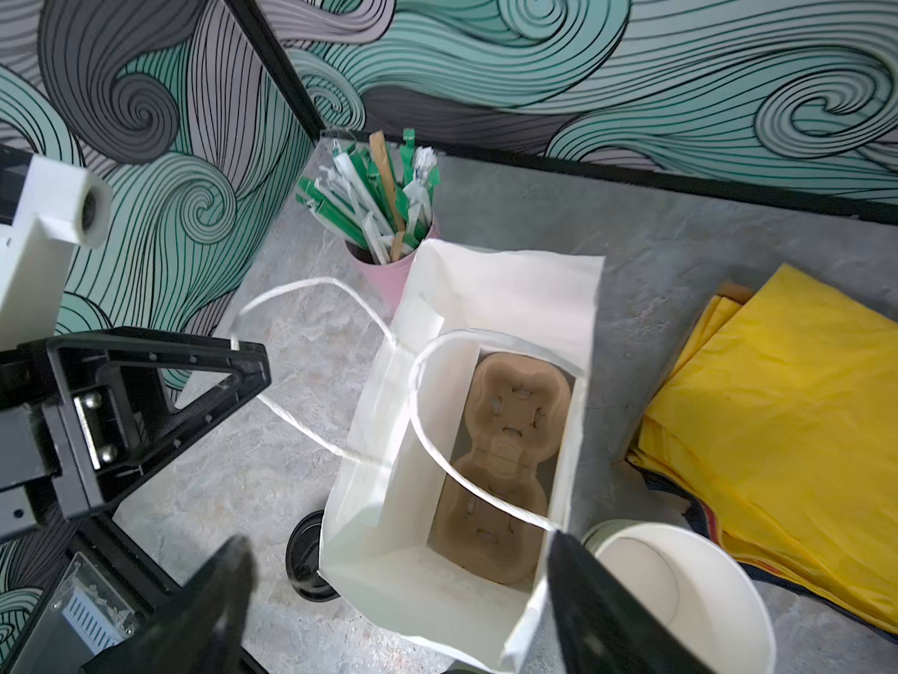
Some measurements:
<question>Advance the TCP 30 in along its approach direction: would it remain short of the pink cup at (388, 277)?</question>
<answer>No.</answer>
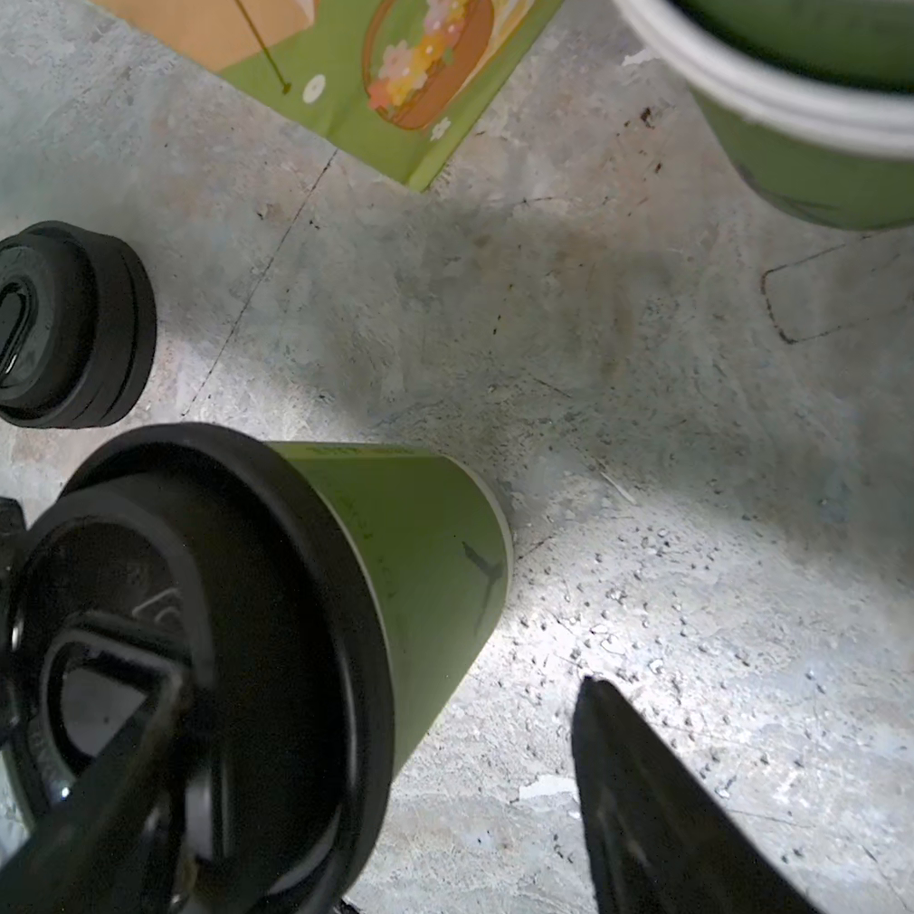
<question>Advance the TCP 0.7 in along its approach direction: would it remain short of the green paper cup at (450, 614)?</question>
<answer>Yes.</answer>
